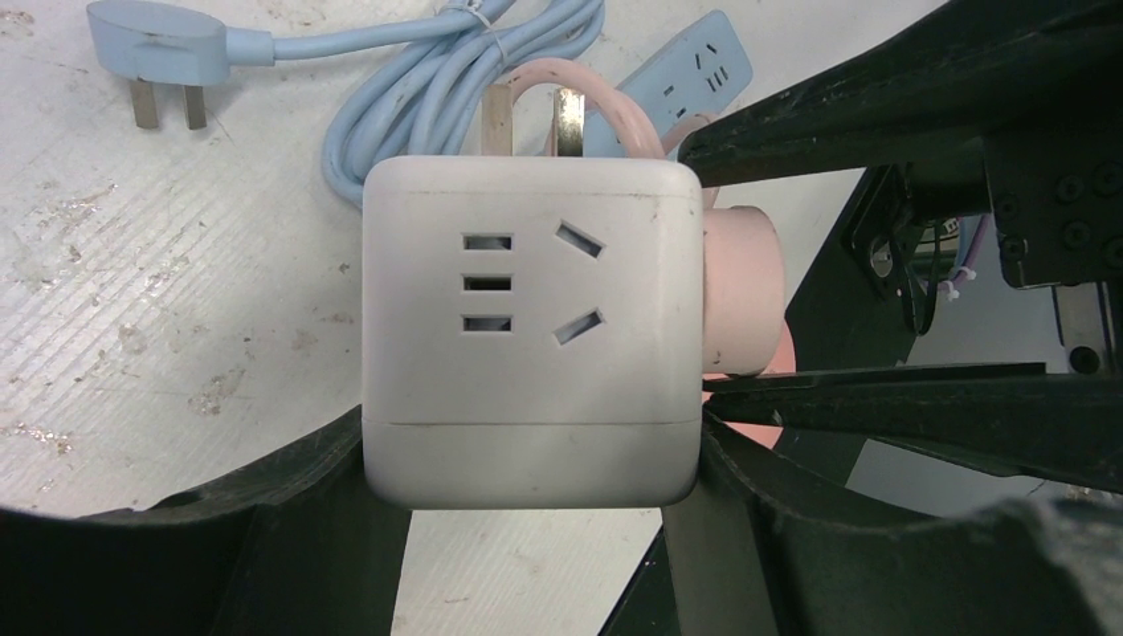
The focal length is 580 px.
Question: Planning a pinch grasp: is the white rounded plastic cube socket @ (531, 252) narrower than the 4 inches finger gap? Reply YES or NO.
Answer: YES

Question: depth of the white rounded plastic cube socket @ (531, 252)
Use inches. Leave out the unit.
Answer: 3.5

